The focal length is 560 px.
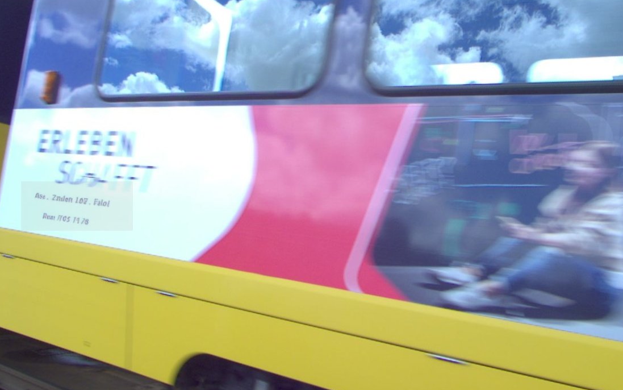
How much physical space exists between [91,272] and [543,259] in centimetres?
222

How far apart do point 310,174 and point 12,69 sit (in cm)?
237

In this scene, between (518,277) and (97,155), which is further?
(97,155)

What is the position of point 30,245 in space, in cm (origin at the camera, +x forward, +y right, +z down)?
(324, -159, 28)

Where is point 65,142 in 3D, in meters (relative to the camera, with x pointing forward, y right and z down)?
(3.21, -1.36, -0.27)

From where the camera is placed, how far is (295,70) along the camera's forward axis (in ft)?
7.93

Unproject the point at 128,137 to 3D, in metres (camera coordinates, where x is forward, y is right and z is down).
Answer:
(2.96, -0.94, -0.28)

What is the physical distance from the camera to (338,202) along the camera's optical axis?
2213 mm

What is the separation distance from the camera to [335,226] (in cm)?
222

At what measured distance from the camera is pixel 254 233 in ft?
7.98

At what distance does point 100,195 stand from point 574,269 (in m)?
2.32

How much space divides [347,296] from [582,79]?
1.08 meters

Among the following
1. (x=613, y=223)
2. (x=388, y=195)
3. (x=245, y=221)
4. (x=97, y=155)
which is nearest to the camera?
(x=613, y=223)

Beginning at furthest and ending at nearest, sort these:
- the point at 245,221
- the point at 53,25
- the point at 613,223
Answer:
the point at 53,25, the point at 245,221, the point at 613,223

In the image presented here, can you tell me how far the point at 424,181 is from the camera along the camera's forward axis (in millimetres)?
2022

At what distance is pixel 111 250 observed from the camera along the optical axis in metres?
2.88

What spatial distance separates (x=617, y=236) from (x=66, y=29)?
309 cm

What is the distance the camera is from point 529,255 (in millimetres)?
1813

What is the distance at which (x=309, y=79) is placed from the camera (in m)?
2.47

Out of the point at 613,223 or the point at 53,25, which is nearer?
the point at 613,223

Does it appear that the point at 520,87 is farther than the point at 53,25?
No

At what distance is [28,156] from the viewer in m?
3.38

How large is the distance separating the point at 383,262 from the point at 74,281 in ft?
5.98
